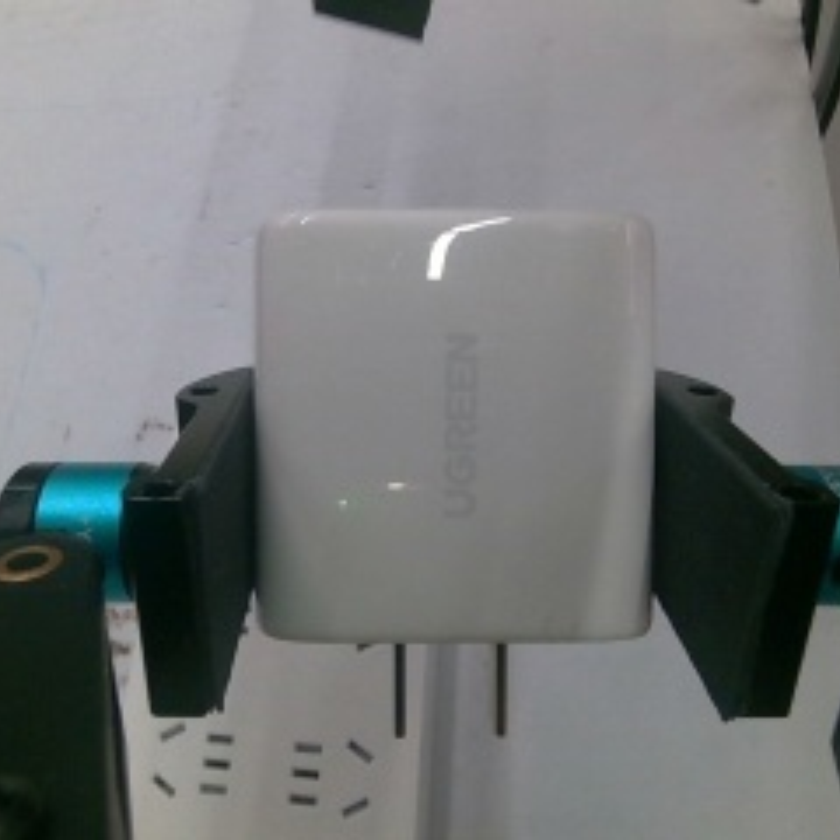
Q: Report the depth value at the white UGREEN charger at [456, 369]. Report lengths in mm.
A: 89 millimeters.
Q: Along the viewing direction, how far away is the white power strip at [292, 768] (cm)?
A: The camera is 19.8 centimeters from the white power strip at [292, 768].
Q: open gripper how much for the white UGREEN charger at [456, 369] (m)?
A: 0.047 meters wide.
